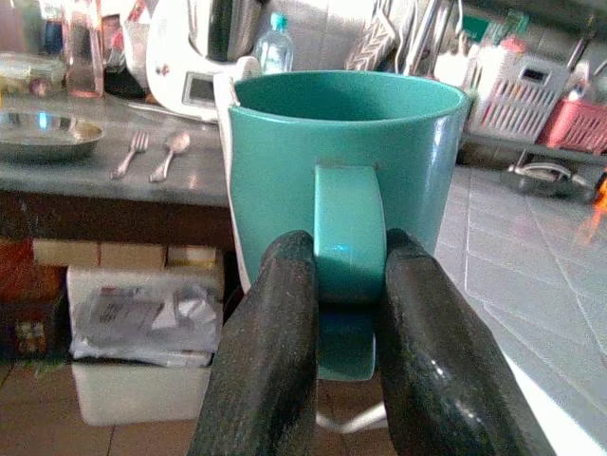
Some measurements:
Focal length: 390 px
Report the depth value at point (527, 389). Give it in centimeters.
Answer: 26.2 cm
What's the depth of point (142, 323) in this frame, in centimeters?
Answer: 88.8 cm
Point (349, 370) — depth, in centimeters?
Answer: 8.8 cm
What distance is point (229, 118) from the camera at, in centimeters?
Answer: 11.3 cm
